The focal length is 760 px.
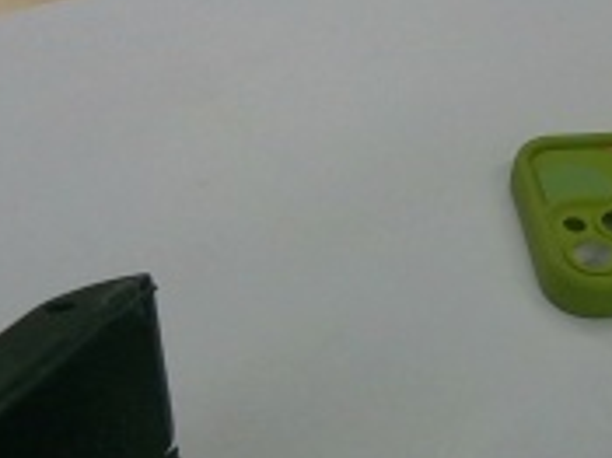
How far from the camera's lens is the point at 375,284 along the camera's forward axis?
0.230m

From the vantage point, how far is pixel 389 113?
297mm

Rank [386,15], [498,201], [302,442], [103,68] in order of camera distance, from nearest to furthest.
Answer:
[302,442] < [498,201] < [103,68] < [386,15]

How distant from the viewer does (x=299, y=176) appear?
0.890ft

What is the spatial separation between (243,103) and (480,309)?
0.136 m

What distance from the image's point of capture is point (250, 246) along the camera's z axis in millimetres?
247

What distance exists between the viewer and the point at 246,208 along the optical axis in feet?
0.854

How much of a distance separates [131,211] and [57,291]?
0.122 ft

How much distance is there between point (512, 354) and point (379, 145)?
105mm

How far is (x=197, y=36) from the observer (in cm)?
34.7

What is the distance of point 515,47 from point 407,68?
0.053 m

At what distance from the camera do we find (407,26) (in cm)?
34.9

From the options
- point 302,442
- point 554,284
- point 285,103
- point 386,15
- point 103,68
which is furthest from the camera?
point 386,15

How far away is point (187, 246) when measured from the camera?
249mm

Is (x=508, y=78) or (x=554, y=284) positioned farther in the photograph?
(x=508, y=78)

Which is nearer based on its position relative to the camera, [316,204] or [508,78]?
[316,204]

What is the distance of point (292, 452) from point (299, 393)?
0.018 meters

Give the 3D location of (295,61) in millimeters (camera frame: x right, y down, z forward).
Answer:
(-3, -71, 330)

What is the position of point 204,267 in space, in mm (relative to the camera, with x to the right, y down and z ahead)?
(-29, 12, 241)

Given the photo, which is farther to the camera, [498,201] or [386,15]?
[386,15]

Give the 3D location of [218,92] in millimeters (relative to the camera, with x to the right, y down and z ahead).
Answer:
(-32, -53, 314)

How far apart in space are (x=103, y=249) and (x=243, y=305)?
2.00 inches

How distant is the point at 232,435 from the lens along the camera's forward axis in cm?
19.7
